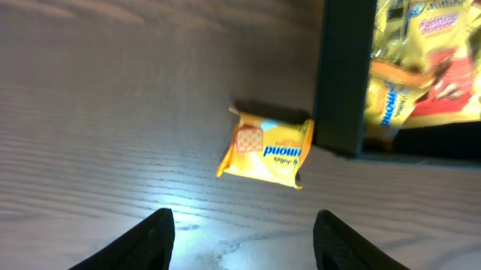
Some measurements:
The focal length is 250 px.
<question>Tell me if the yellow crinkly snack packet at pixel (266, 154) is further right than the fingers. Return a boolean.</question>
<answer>True</answer>
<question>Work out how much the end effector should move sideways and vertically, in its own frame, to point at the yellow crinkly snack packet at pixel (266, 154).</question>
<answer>2.0 centimeters to the right and 3.0 centimeters down</answer>
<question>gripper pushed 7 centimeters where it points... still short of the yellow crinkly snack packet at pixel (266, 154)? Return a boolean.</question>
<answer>True</answer>
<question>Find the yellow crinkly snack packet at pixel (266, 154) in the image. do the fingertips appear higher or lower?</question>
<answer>Lower</answer>
